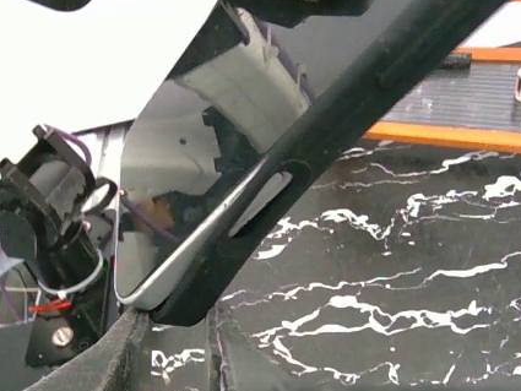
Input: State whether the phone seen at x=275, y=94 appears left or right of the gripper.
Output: right
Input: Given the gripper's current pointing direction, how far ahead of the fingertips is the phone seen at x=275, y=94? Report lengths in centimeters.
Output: 0.5
